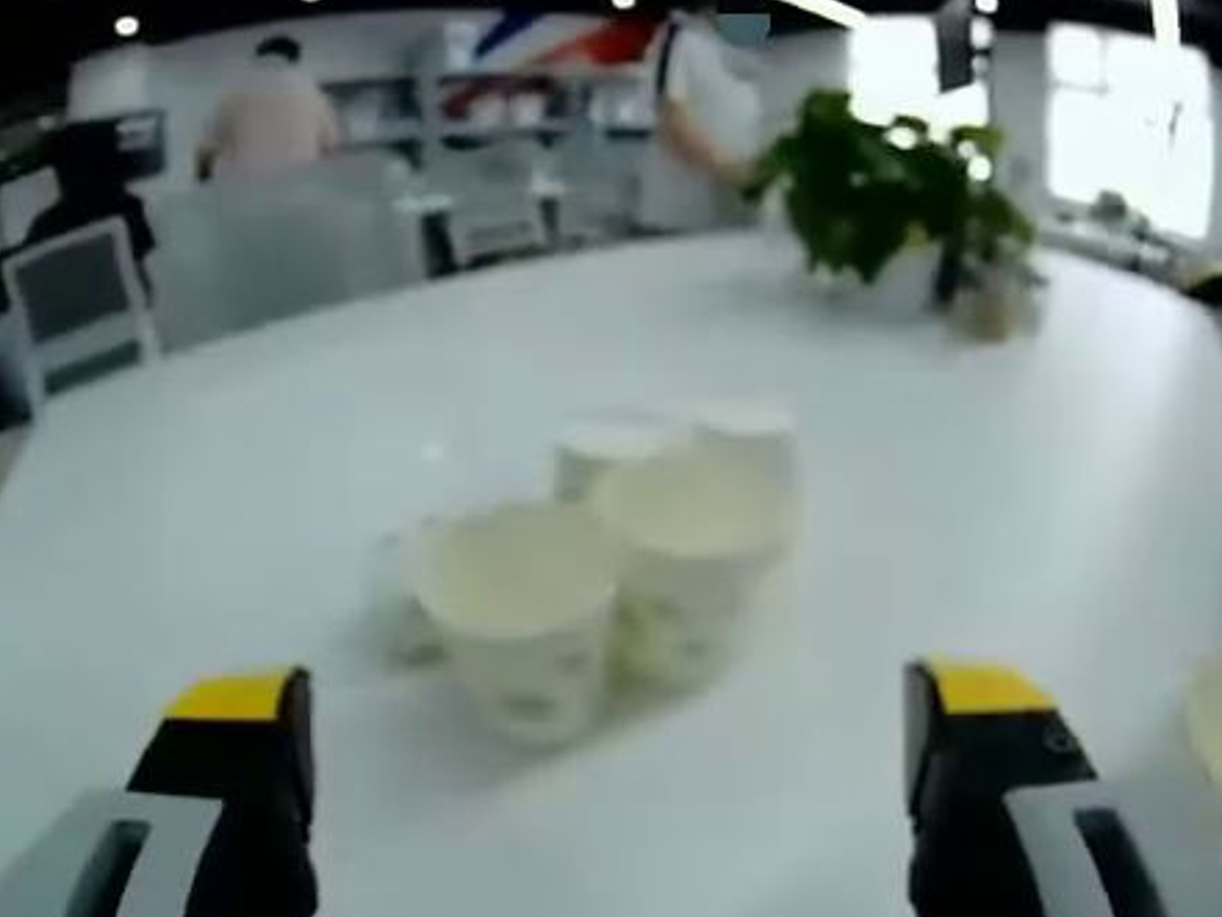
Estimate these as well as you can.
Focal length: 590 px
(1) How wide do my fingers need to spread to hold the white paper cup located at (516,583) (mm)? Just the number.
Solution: 59
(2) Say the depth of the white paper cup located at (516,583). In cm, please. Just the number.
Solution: 18.9
